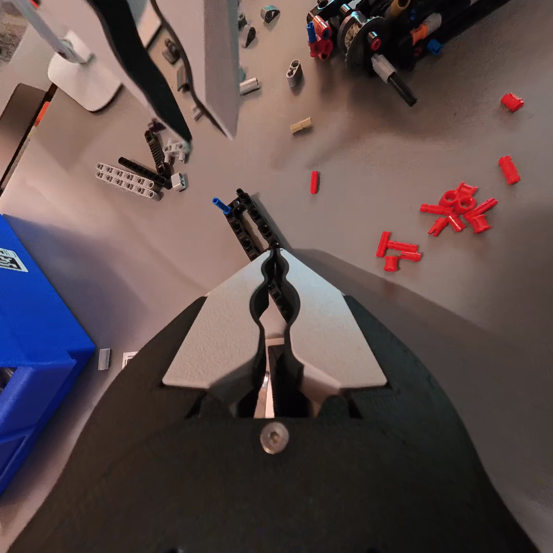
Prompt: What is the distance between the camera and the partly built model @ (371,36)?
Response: ~13.7 cm

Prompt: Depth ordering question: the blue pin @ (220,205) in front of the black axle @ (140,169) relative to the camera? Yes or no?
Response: yes

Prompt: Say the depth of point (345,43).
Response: ~15.7 cm

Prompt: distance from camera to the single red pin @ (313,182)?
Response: ~15.8 cm

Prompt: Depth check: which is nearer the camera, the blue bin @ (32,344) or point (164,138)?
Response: the blue bin @ (32,344)

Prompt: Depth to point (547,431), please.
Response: ~10.4 cm

